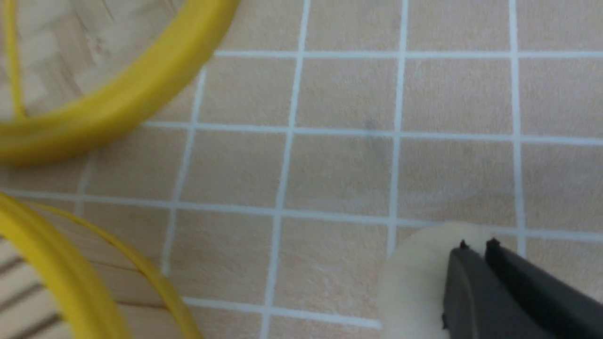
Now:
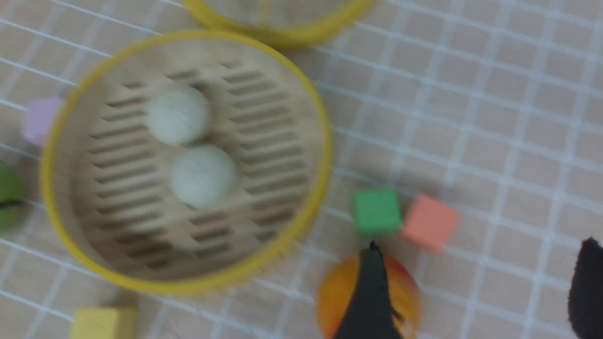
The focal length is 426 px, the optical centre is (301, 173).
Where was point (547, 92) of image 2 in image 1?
out of view
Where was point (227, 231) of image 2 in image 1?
out of view
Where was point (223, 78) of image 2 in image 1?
out of view
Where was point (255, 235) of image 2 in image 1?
out of view
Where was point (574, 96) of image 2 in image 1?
out of view
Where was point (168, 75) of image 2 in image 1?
out of view
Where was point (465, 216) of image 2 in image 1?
out of view
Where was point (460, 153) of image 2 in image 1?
hidden
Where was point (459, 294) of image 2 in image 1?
out of view
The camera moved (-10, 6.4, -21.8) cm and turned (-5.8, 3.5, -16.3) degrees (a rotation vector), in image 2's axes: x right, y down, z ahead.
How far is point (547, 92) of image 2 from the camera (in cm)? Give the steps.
Same point in image 1: out of view, so can't triangulate
Depth ≈ 41.7 cm
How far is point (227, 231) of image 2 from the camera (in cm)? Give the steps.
Same point in image 1: out of view, so can't triangulate
Depth ≈ 35.4 cm
